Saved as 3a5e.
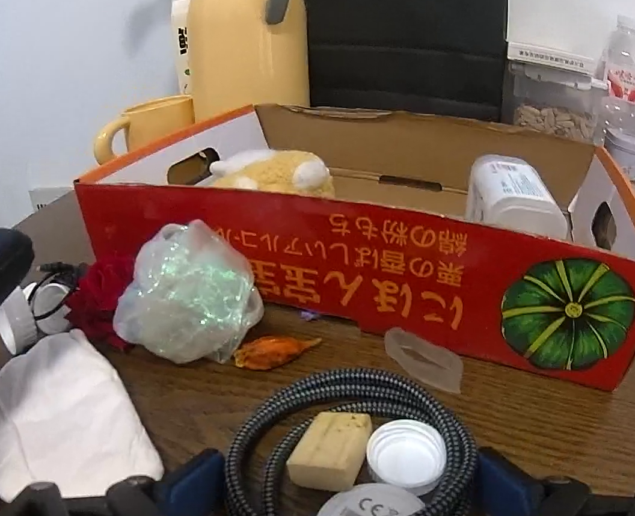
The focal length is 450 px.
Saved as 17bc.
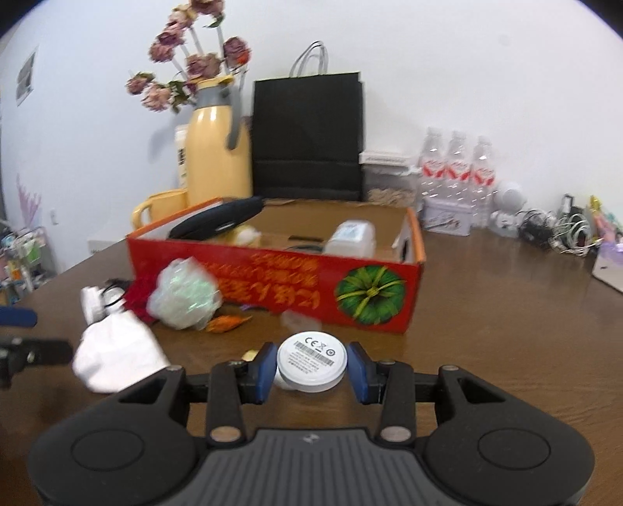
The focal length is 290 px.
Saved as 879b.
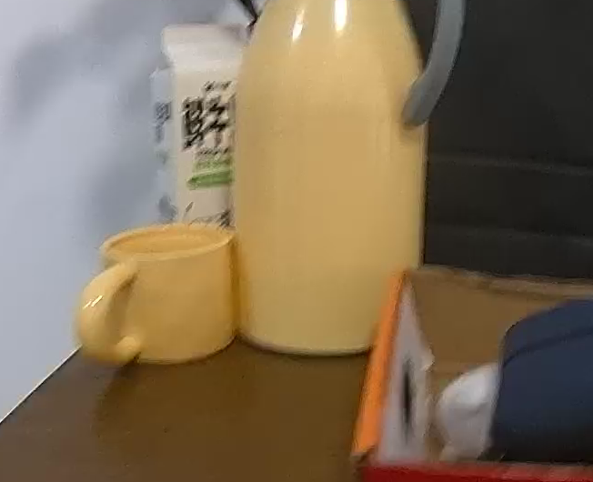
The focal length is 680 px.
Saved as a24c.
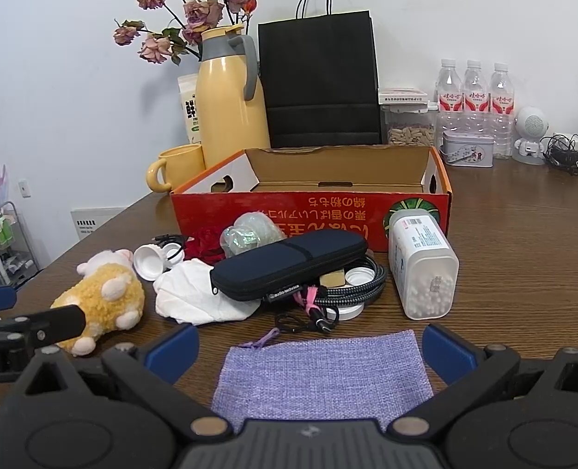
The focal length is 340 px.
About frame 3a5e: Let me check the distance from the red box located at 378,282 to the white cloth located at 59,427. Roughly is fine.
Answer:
The direct distance between the red box located at 378,282 and the white cloth located at 59,427 works out to 15 cm.
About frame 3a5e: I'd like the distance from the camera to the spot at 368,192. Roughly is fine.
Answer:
From the lens, the spot at 368,192 is about 39 cm away.
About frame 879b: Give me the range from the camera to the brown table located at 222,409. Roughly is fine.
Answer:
Looking through the camera, the brown table located at 222,409 is about 40 cm away.
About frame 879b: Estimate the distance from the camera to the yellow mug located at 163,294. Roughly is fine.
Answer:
Looking through the camera, the yellow mug located at 163,294 is about 45 cm away.
